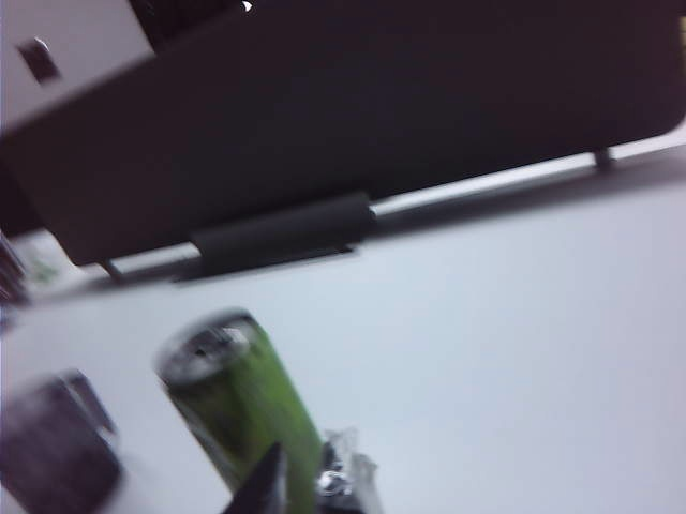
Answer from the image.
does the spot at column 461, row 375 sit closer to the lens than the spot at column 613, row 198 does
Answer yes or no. yes
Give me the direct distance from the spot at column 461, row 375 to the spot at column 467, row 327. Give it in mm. 63
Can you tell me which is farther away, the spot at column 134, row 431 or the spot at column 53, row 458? spot at column 134, row 431
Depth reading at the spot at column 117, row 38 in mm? 2825
